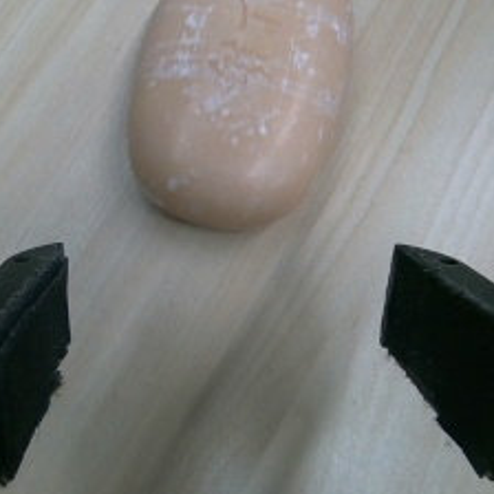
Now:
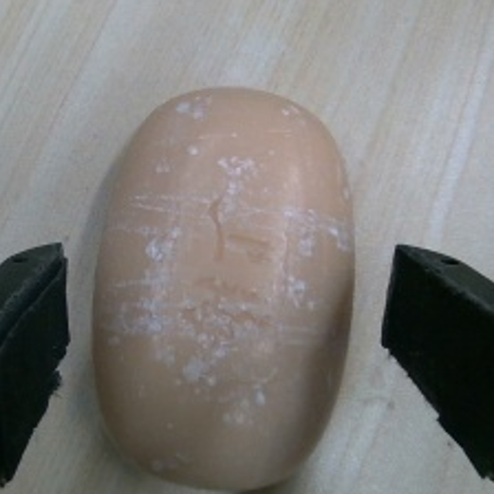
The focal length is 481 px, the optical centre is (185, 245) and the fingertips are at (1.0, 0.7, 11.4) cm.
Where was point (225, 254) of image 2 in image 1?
[247, 26]
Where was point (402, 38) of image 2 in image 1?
out of view
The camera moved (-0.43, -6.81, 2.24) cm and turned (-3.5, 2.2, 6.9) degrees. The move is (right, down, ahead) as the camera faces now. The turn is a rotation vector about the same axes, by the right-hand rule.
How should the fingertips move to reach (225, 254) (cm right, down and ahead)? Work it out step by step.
Same point in image 1: (247, 26)
Lens distortion: small
Without the rotation = (247, 26) rotated by (3.5, -2.2, -6.9) degrees = (201, -15)
Shift in y = -15 - 254 = -269 px
Pixels from centre = -15 - 245 = -260 px
Depth = (focal length × move down - pixels from centre × move ahead) / shift = (481 × (-6.81) - (-260) × 2.24) / (-269) = (-3275.61 - (-582.4)) / (-269) = -2693.21 / (-269) = 10.0 cm
Right of the camera = (x - centre x) × depth / focal length = (225 - 185) × 10.0 / 481 = 0.8 cm
Down from the camera = (y - centre y) × depth / focal length = (254 - 245) × 10.0 / 481 = 0.2 cm
Offset = (right, down, depth) - fingertips = (0.8, 0.2, 10.0) - (1.0, 0.7, 11.4) = (-0.2, -0.5, -1.4) cm
Would the fingertips close on that exact spot? yes
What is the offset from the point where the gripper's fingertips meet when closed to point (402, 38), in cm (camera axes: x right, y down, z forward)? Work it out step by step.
Same point in image 1: out of view, so can't triangulate
Estimated depth ≈ 13.8 cm
Right of the camera = (x - centre x) × depth / focal length = (402 - 185) × 13.8 / 481 = 6.2 cm
Down from the camera = (y - centre y) × depth / focal length = (38 - 245) × 13.8 / 481 = -5.9 cm
Offset = (right, down, depth) - fingertips = (6.2, -5.9, 13.8) - (1.0, 0.7, 11.4) = (5.2, -6.6, 2.4) cm
Would the fingertips close on that exact spot? no
